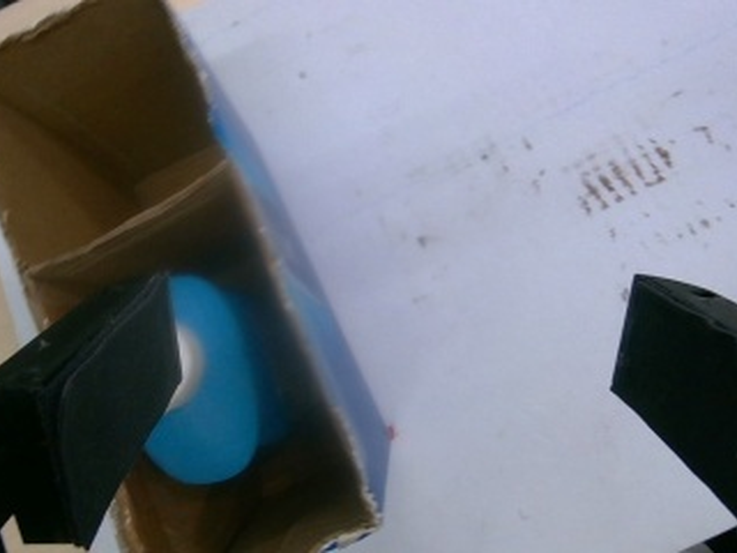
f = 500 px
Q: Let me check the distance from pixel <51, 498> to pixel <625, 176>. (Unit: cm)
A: 38.3
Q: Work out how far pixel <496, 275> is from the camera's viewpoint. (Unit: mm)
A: 353
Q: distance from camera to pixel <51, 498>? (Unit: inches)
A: 2.4
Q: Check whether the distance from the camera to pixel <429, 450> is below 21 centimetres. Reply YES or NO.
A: NO
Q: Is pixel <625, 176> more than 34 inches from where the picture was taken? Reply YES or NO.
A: NO
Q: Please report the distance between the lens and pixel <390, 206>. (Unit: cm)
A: 36.0
